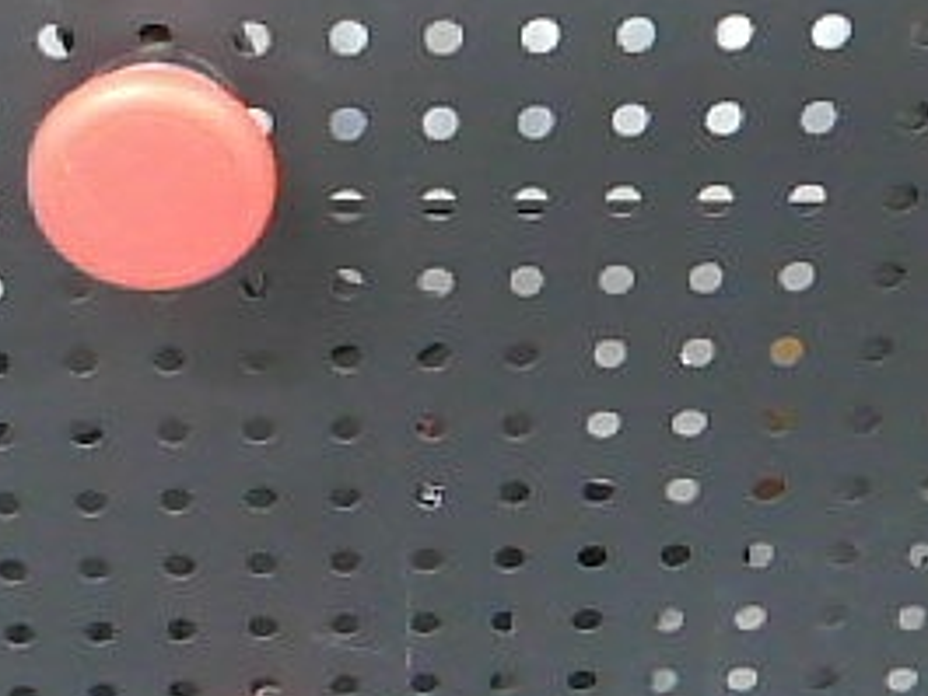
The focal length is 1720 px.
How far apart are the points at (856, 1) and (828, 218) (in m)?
0.041
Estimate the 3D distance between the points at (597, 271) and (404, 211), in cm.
3.6
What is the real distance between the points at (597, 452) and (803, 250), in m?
0.054
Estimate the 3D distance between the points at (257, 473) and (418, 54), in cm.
8.9
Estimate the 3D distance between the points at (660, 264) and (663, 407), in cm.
3.1
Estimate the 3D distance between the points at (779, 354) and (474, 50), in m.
0.083
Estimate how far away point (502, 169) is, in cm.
29.2
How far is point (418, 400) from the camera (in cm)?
31.3
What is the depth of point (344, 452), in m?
0.318
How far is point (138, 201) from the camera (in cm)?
26.9
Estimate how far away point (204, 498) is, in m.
0.322
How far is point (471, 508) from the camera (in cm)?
32.5
